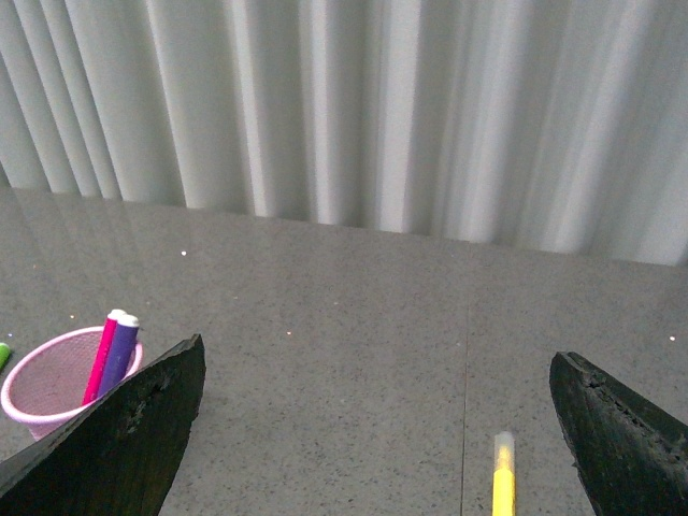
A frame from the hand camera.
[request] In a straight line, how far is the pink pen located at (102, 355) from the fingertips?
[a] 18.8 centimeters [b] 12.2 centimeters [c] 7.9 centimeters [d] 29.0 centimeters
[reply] d
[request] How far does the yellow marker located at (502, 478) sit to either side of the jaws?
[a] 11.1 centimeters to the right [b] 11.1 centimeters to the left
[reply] a
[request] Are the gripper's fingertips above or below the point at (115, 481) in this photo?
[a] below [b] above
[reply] b
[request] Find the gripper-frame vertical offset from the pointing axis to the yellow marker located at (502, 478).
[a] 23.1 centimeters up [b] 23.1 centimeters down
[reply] b
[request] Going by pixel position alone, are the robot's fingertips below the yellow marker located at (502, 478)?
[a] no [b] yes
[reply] a
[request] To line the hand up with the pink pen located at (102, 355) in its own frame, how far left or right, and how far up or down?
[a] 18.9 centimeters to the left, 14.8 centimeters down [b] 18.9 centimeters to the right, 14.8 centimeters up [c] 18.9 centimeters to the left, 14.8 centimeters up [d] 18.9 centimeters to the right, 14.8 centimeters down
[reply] a
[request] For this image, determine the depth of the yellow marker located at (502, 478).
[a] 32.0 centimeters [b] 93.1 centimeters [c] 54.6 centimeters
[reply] a
